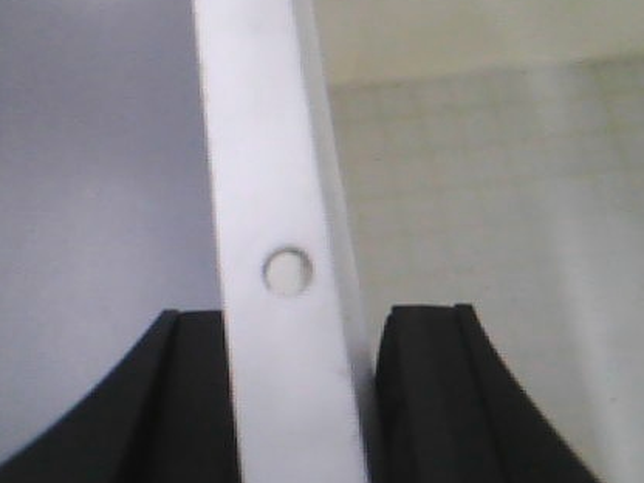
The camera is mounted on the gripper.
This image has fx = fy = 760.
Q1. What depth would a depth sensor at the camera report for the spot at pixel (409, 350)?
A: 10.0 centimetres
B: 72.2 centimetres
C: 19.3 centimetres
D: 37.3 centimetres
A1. A

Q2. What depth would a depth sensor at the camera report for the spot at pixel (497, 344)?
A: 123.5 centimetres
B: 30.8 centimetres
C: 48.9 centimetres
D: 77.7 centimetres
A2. B

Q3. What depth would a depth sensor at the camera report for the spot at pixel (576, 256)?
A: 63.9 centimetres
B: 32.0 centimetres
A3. B

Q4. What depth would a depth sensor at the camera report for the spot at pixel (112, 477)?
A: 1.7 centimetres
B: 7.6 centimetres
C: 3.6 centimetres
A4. B

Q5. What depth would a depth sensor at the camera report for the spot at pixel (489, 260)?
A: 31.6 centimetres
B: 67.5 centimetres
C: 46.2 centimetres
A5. A

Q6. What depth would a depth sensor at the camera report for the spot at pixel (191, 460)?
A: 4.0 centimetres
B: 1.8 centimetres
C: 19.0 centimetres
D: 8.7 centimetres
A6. D

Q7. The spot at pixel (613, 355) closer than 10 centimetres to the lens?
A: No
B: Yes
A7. A

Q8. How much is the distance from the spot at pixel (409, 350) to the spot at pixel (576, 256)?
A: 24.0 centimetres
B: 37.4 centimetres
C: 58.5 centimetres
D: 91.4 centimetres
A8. A

